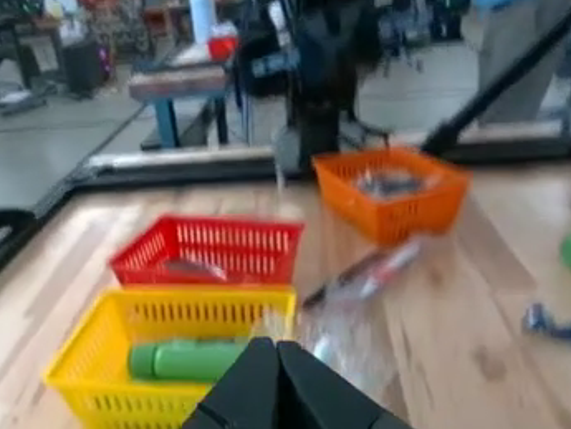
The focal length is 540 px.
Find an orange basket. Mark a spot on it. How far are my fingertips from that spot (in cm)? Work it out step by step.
Where the fingertips would meet: at (274, 376), depth ≈ 11.0 cm
Orange basket: at (422, 211), depth ≈ 57.0 cm
Ahead = object depth − fingertip depth = 57.0 − 11.0 = 46.0 cm
Right of the fingertips ≈ 20.0 cm
Down from the fingertips ≈ -9.4 cm
Straight-line distance = √(ahead² + right² + down²) = √(46.0² + 20.0² + (-9.4)²) = 51.0 cm
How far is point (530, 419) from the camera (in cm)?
35.1
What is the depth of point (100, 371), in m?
0.412
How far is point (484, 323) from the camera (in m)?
0.444
